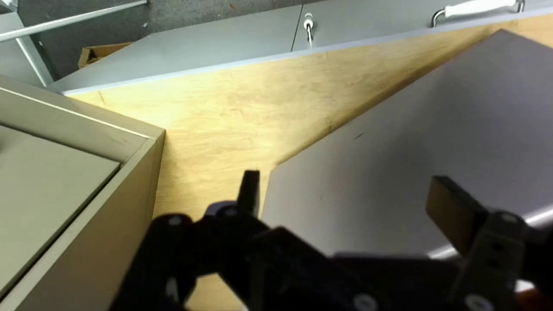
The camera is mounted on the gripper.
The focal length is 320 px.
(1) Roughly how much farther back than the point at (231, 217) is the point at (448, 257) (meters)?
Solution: My estimate is 0.119 m.
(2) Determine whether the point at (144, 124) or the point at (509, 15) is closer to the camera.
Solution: The point at (509, 15) is closest.
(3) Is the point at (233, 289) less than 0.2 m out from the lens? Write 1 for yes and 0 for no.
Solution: 1
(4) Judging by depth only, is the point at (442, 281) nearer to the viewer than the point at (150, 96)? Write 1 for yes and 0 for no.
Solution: 1
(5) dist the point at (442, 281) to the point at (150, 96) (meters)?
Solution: That's roughly 0.538 m.
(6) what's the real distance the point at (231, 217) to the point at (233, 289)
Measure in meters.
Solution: Roughly 0.025 m.
